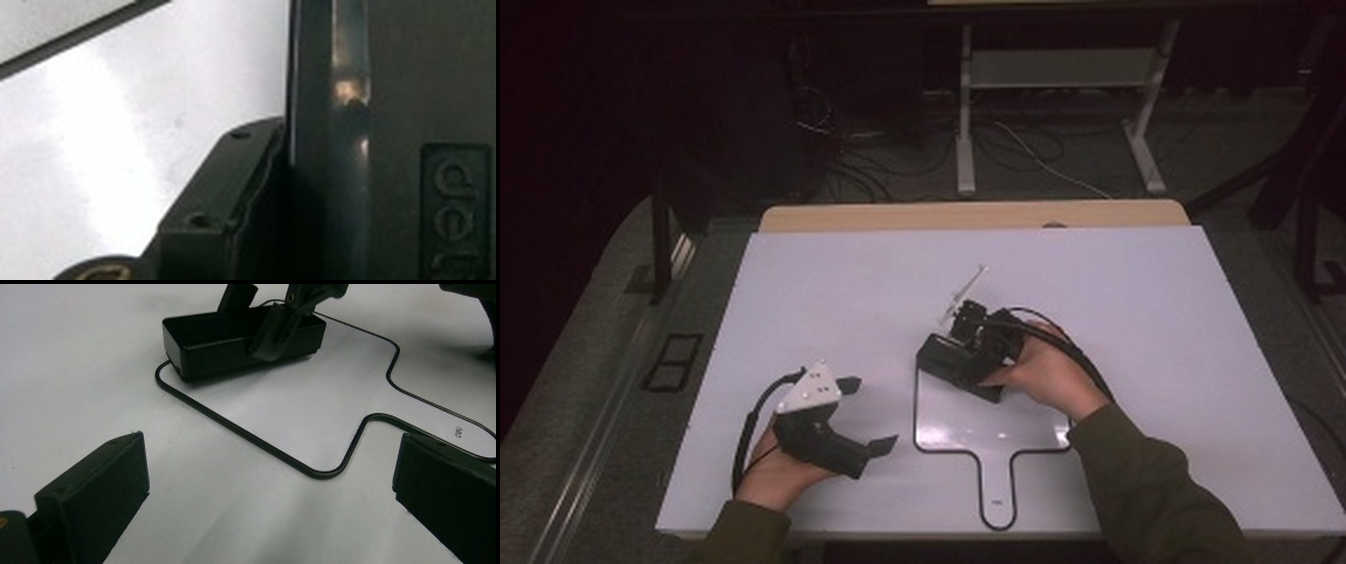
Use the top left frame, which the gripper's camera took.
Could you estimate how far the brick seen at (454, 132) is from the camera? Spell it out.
eight centimetres
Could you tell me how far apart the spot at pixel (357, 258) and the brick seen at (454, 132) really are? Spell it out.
two centimetres
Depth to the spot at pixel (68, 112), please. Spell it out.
fourteen centimetres
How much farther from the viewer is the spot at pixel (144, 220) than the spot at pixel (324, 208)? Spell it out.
six centimetres
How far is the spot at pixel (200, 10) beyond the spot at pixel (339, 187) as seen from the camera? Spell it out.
six centimetres
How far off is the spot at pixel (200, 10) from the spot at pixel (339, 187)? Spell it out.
seven centimetres
